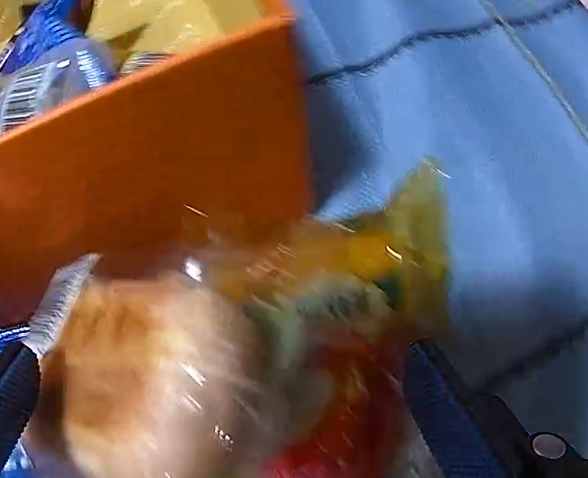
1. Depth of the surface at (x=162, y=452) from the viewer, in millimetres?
98 mm
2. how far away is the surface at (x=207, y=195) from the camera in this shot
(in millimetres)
157 mm
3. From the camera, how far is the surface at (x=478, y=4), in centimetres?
25.6 cm
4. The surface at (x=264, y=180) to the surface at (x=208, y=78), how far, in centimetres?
5.6 cm
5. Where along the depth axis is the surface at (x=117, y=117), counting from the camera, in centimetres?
11.0 cm
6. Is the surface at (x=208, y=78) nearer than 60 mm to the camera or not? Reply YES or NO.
NO
